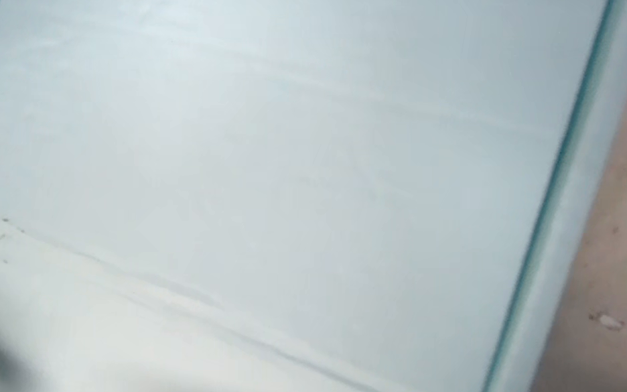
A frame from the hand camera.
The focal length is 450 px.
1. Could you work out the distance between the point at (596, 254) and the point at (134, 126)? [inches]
My estimate is 4.6 in.
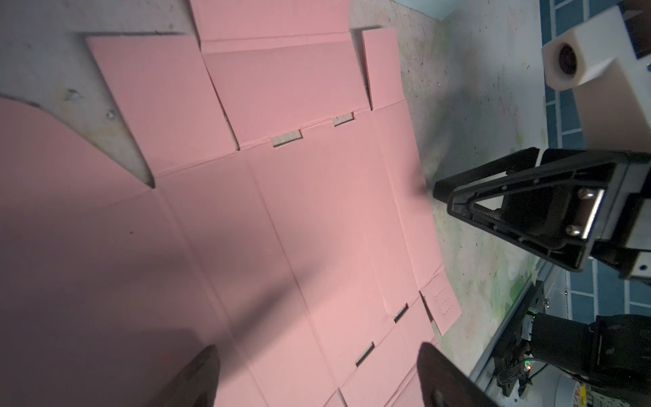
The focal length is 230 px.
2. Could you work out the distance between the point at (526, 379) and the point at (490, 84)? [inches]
My estimate is 16.9 in.
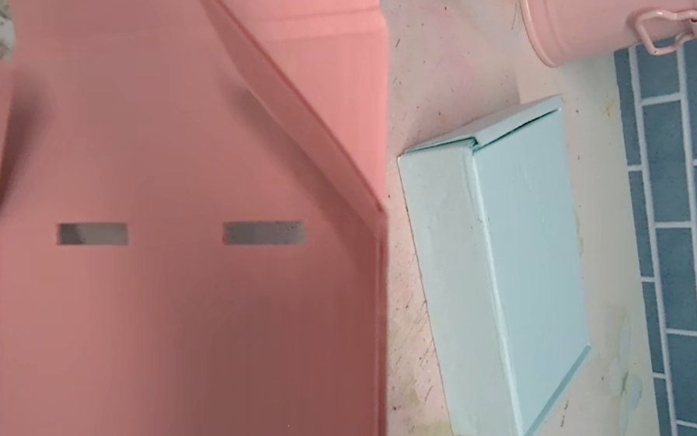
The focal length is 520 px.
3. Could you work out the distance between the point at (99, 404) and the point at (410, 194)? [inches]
My estimate is 6.7 in.
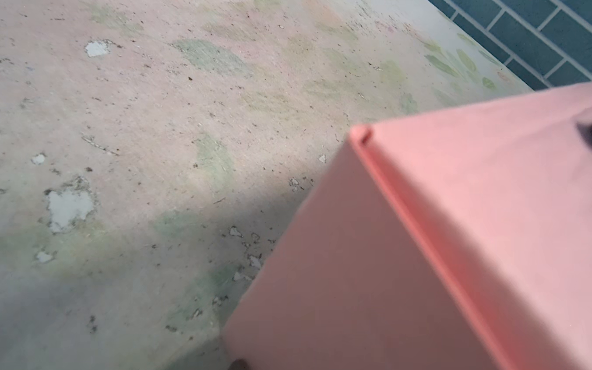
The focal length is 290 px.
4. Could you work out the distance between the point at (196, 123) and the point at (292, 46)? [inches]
My estimate is 5.0 in.
